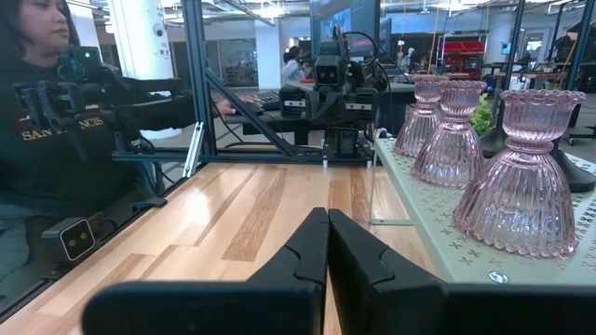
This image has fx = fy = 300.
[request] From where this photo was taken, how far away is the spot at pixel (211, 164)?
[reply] around 31.1 in
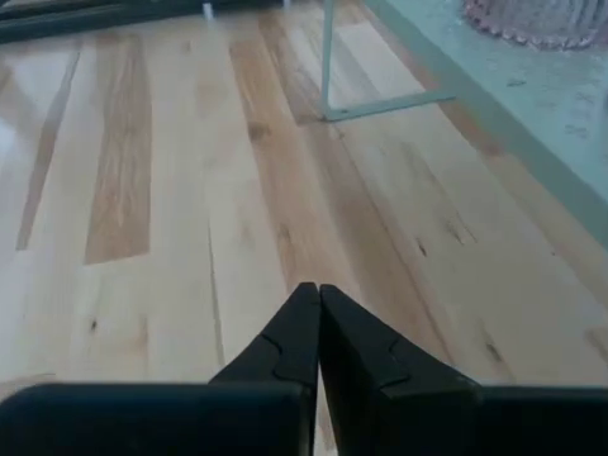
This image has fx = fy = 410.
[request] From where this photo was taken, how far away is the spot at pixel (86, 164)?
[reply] around 13.7 in
